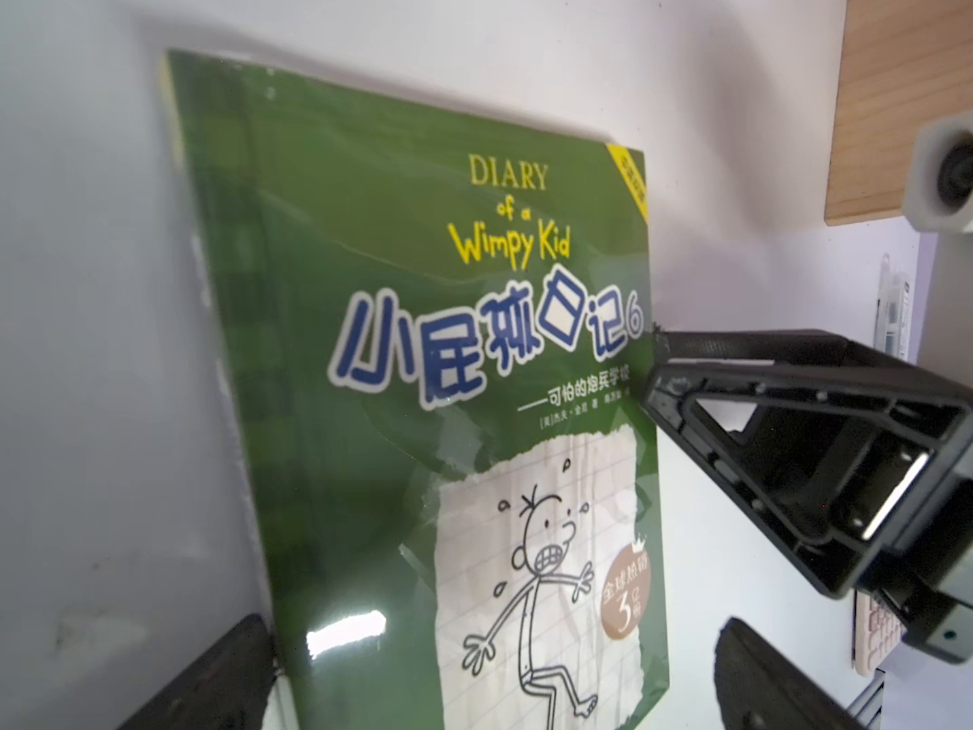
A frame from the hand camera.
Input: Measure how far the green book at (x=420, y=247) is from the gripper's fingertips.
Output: Approx. 3.3 inches
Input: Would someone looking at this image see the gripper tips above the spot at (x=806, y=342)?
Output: No
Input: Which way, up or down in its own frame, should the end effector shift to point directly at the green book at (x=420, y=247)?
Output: Up
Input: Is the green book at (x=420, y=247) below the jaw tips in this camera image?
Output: No
